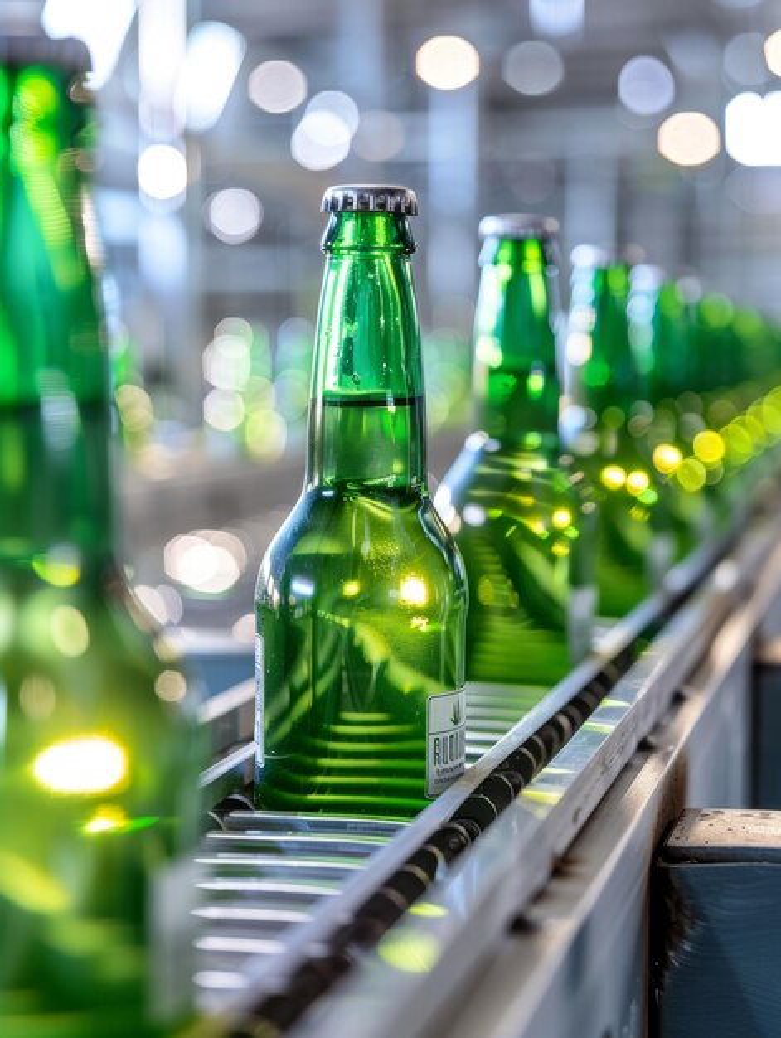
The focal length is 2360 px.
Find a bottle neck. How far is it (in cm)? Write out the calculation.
Location: (367, 362)
Edge pixels: (363, 491), (367, 213)
Span in the image = √((367 - 363)² + (491 - 213)²) = 278 px
Actual span ≈ 8.7 cm
Distance from the camera = focal length × actual span / span in the image = 2360 × 8.7 / 278 = 73.9 cm
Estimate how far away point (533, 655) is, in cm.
88.8
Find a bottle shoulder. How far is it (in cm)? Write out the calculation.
Location: (362, 538)
Edge pixels: (272, 541), (450, 534)
Span in the image = √((450 - 272)² + (541 - 534)²) = 178 px
Actual span ≈ 5.5 cm
Distance from the camera = focal length × actual span / span in the image = 2360 × 5.5 / 178 = 72.9 cm
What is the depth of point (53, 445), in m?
0.56
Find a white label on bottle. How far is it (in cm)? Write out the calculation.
Location: (171, 939)
Edge pixels: (168, 1022), (178, 858)
Span in the image = √((178 - 168)² + (1022 - 858)²) = 164 px
Actual span ≈ 3.8 cm
Distance from the camera = focal length × actual span / span in the image = 2360 × 3.8 / 164 = 54.7 cm
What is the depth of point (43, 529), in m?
0.56
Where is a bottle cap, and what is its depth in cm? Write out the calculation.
Location: (370, 199)
Edge pixels: (324, 198), (417, 199)
Span in the image = √((417 - 324)² + (199 - 198)²) = 93 px
Actual span ≈ 2.8 cm
Distance from the camera = focal length × actual span / span in the image = 2360 × 2.8 / 93 = 71.1 cm
